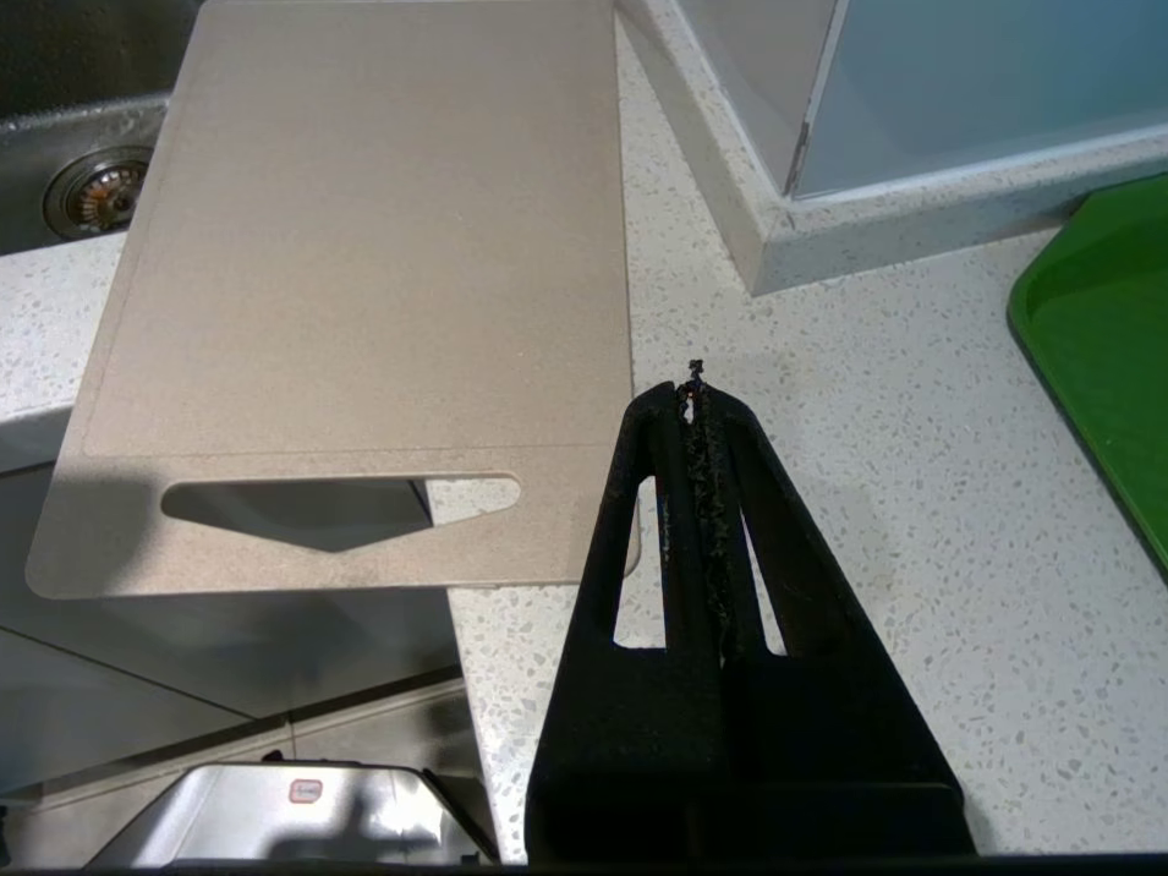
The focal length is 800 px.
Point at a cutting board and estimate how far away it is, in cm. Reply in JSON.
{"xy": [367, 323], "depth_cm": 37.0}
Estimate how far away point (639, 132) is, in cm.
43.5
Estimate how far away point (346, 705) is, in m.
1.013
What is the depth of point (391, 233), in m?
0.396
